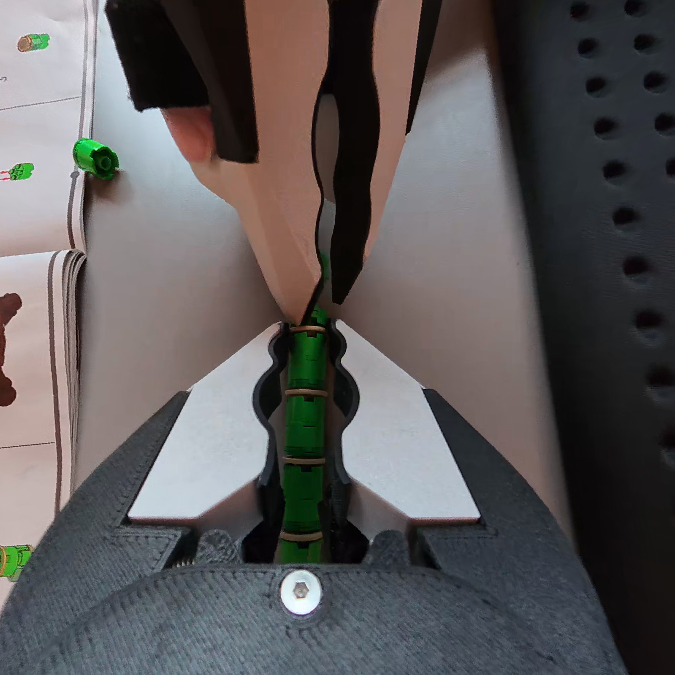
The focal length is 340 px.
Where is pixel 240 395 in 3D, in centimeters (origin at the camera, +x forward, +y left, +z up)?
(9.1, 2.7, -1.6)

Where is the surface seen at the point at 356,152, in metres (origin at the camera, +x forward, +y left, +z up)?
(0.120, -0.006, 0.062)

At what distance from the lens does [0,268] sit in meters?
0.150

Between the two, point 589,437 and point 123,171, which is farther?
point 123,171

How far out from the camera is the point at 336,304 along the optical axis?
159mm

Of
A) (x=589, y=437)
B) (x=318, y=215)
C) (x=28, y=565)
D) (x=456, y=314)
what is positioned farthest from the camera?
(x=456, y=314)

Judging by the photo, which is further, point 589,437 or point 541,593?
point 589,437

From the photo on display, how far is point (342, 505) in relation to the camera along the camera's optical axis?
0.248 feet

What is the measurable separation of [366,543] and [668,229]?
17.0cm

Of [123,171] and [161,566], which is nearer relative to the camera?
[161,566]

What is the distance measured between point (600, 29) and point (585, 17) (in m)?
0.013

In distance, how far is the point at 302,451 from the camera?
124 mm

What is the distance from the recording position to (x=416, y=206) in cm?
17.3

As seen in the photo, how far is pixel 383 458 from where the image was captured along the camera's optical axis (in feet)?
0.246

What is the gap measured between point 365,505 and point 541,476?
10.7 cm

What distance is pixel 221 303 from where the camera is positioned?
159 mm

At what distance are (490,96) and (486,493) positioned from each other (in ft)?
0.662

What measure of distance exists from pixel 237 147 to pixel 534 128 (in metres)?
0.151

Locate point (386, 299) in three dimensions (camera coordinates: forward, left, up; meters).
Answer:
(0.160, -0.021, 0.017)

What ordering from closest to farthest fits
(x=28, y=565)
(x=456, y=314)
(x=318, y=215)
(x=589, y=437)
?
(x=28, y=565) < (x=318, y=215) < (x=589, y=437) < (x=456, y=314)

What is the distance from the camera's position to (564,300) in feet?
0.484

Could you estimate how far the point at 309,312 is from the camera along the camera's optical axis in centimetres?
13.2

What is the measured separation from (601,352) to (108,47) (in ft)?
0.989
